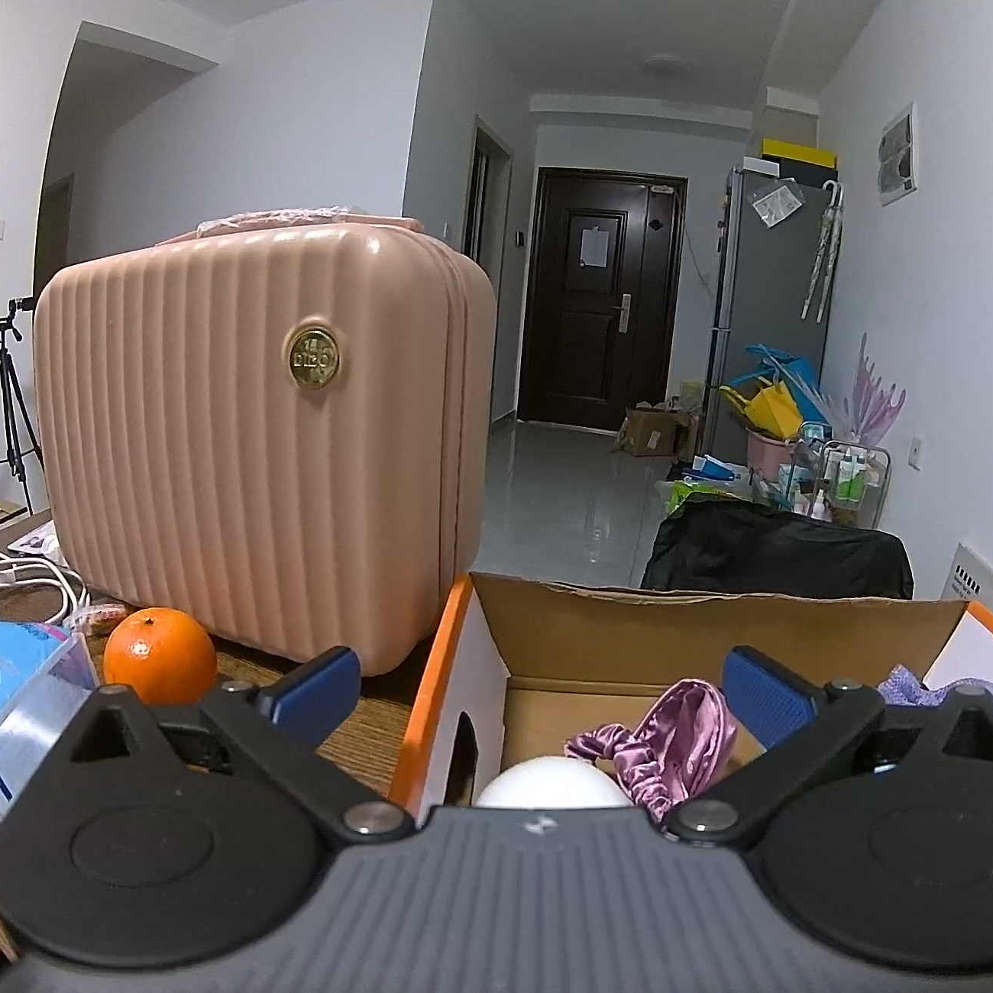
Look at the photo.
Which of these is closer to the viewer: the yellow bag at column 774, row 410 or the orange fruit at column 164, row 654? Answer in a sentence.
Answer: Of the yellow bag at column 774, row 410 and the orange fruit at column 164, row 654, the one in front from the camera's view is the orange fruit.
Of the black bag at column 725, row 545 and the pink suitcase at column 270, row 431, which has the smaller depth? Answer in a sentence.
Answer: Of the two, the black bag at column 725, row 545 and the pink suitcase at column 270, row 431, the one nearest the camera is the pink suitcase.
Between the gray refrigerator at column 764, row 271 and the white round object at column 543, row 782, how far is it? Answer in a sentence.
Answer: Between the white round object at column 543, row 782 and the gray refrigerator at column 764, row 271, the distance is 275.1 cm.
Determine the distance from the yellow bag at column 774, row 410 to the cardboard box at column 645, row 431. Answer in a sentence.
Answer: Measured point to point, the yellow bag at column 774, row 410 and the cardboard box at column 645, row 431 are 175.3 cm apart.
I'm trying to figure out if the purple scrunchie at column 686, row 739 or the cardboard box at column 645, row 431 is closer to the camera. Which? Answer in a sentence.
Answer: Between the purple scrunchie at column 686, row 739 and the cardboard box at column 645, row 431, the one more in the foreground is the purple scrunchie.
